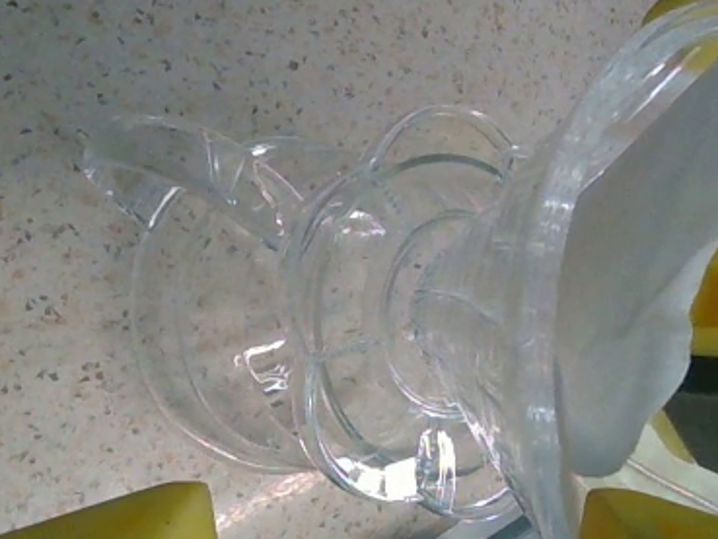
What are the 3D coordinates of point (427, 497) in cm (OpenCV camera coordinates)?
(2.6, 8.6, 28.8)

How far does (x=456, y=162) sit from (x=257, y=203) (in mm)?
89

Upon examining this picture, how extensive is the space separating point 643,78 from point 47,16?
18.4 cm

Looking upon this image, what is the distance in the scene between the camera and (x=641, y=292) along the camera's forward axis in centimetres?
8.6

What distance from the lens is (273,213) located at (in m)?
0.263

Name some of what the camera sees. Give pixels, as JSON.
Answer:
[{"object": "dripper", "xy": [405, 310]}]

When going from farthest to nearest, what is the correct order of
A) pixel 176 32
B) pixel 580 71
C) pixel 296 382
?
pixel 580 71 > pixel 296 382 > pixel 176 32

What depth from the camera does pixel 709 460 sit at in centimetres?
12.4

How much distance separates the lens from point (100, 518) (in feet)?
0.266

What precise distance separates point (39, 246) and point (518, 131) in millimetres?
200

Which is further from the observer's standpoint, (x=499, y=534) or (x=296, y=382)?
(x=499, y=534)

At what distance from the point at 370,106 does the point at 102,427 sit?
14.6 centimetres

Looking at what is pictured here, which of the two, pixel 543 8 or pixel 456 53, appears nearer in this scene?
pixel 456 53

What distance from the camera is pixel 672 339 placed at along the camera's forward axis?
0.083 meters

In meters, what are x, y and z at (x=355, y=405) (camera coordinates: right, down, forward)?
(-0.001, 0.050, 0.279)

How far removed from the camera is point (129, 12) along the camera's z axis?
0.775 feet

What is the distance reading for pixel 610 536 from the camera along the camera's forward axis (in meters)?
0.082

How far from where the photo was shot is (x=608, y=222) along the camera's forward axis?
94 millimetres
